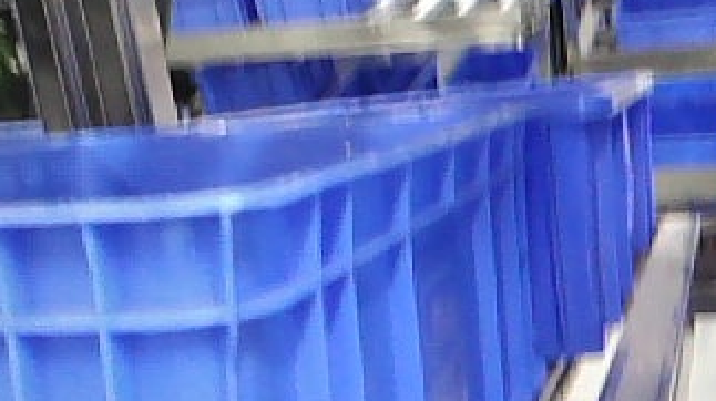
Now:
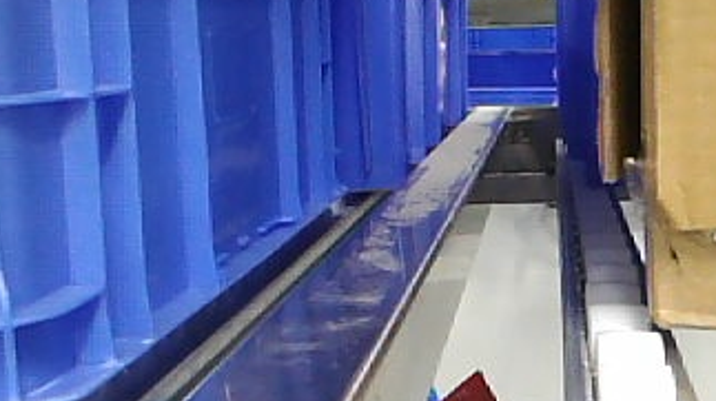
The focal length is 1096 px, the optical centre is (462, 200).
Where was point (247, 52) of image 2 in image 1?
[455, 293]
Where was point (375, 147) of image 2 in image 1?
[572, 319]
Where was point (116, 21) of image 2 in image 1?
[349, 360]
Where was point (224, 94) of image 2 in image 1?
[438, 349]
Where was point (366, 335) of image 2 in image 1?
out of view
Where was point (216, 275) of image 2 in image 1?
out of view
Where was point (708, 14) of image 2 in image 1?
out of view
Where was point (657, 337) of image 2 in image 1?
out of view
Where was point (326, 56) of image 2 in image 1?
[523, 244]
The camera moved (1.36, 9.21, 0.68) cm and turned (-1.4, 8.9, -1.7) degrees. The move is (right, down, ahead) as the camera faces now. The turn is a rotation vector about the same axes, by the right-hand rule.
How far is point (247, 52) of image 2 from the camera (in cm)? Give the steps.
Same point in image 1: (455, 293)
Lens distortion: small
Without the rotation = (455, 293) rotated by (1.4, -8.9, 1.7) degrees = (281, 264)
Parallax in y = 264 - 52 = 212 px
Pixels from centre = 264 - 200 = 64 px
Depth = (focal length * move down - pixels from centre * move ahead) / parallax = (1096 * 9.21 - 64 * 0.68) / 212 = (10094.16 - 43.52) / 212 = 10050.64 / 212 = 47.4 cm
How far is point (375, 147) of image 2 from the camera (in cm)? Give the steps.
Same point in image 1: (572, 319)
Lens distortion: small
Without the rotation = (572, 319) rotated by (1.4, -8.9, 1.7) degrees = (398, 292)
Parallax in y = 292 - 147 = 145 px
Pixels from centre = 292 - 200 = 92 px
Depth = (focal length * move down - pixels from centre * move ahead) / parallax = (1096 * 9.21 - 92 * 0.68) / 145 = (10094.16 - 62.56) / 145 = 10031.6 / 145 = 69.2 cm
